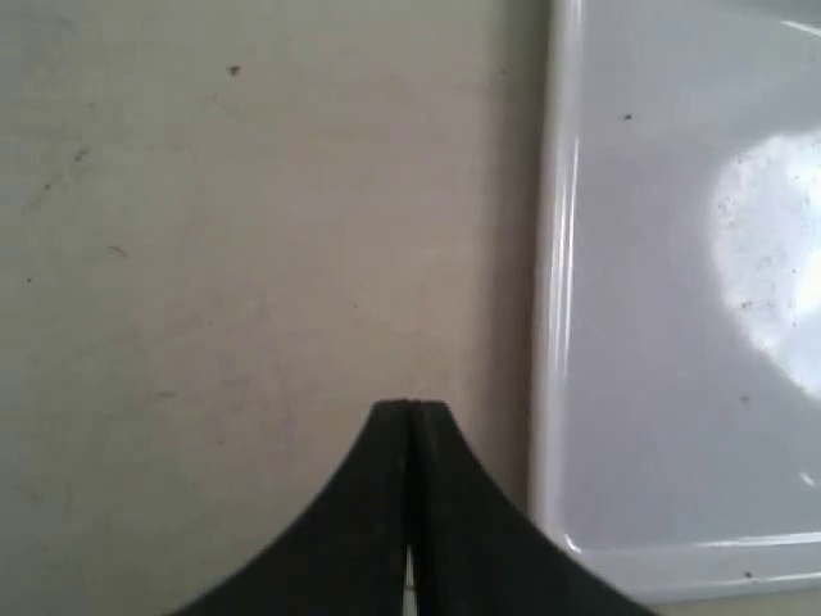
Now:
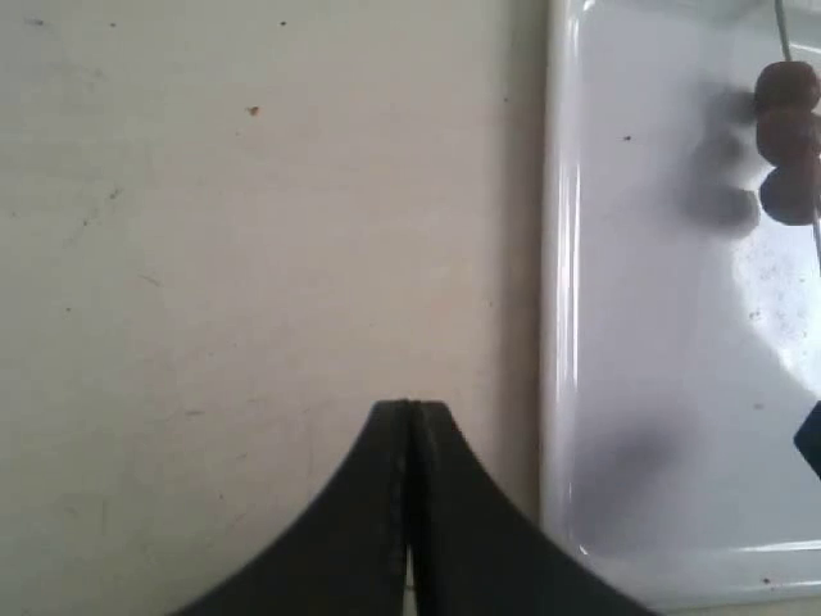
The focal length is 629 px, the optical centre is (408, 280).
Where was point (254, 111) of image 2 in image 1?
[234, 70]
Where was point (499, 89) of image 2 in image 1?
[498, 60]
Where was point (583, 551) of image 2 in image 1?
[571, 545]
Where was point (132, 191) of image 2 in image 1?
[101, 154]
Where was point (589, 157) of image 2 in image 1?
[587, 136]
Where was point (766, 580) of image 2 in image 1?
[748, 574]
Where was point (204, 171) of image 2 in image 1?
[180, 135]
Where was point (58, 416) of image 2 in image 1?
[16, 396]
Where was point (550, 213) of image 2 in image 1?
[546, 194]
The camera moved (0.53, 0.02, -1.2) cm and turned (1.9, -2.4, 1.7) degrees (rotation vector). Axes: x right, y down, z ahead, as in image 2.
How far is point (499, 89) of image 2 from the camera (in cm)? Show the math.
In image 1: (498, 60)
Lens distortion: small
Corrected for the turn = (498, 60) rotated by (-1.9, 2.4, -1.7) degrees = (518, 79)
Disparity in x = 518 - 499 = 19 px
Pixels from centre = 518 - 408 = 110 px
Depth = (focal length * move right - pixels from centre * move ahead) / disparity = (629 * 0.53 - 110 * (-1.2)) / 19 = (333.37 - (-132)) / 19 = 465.37 / 19 = 24.5 cm
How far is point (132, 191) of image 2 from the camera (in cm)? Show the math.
In image 1: (101, 154)
Lens distortion: small
Corrected for the turn = (101, 154) rotated by (-1.9, 2.4, -1.7) degrees = (131, 186)
Disparity in y = 186 - 191 = -5 px, too small to triangulate
Depth by eye: about 20.8 cm
